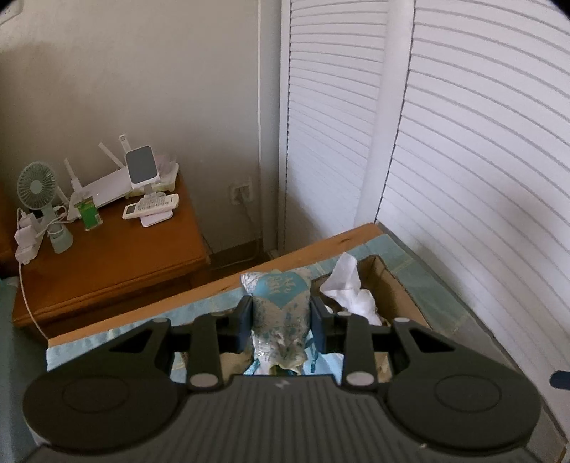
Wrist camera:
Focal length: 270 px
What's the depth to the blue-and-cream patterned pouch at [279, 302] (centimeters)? 13.0 cm.
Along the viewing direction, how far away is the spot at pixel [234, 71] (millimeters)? 636 mm.
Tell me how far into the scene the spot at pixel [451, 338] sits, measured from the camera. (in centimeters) 27.4 cm.
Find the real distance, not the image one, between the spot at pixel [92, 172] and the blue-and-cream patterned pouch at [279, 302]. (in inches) 29.7 in.
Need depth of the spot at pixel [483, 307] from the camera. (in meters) 0.296 m.
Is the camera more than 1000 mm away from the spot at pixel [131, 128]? Nope.
